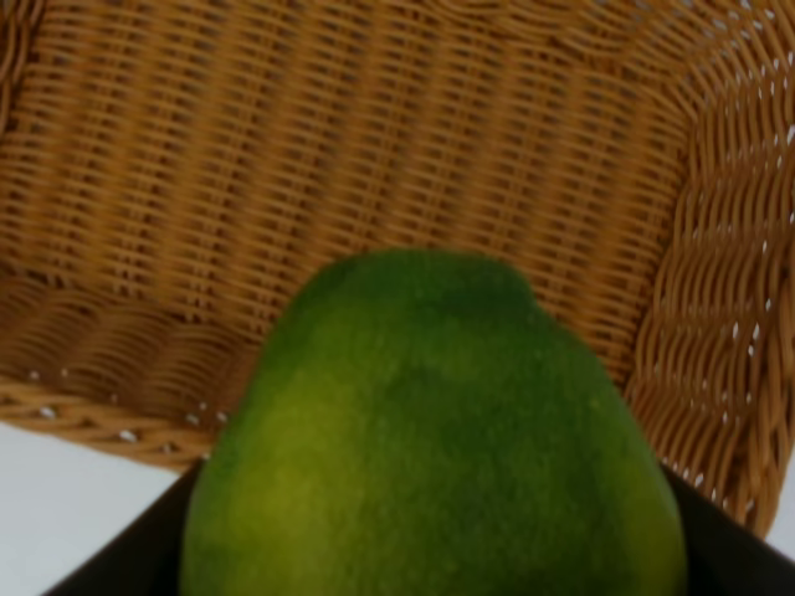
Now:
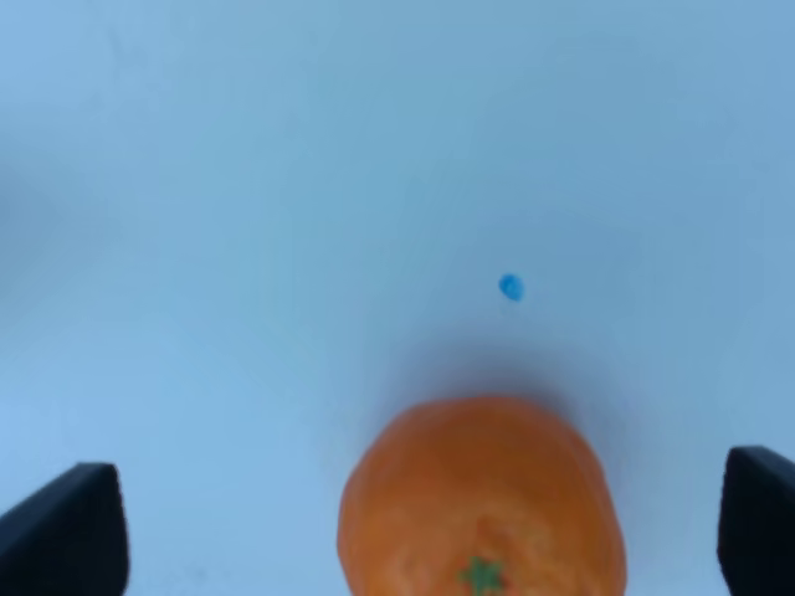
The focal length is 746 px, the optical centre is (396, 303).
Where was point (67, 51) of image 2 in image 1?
out of view
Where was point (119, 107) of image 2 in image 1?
out of view
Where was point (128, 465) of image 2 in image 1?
out of view
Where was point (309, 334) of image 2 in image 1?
out of view
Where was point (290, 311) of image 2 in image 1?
out of view
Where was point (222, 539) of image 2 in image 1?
out of view
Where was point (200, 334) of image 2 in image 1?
out of view
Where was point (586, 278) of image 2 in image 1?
out of view
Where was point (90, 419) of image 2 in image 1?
out of view
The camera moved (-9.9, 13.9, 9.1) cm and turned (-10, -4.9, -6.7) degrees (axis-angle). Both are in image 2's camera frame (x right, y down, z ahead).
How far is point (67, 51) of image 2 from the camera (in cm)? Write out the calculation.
Same point in image 1: out of view, so can't triangulate
Depth ≈ 21.7 cm
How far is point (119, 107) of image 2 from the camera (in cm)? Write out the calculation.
Same point in image 1: out of view, so can't triangulate
Depth ≈ 21.7 cm
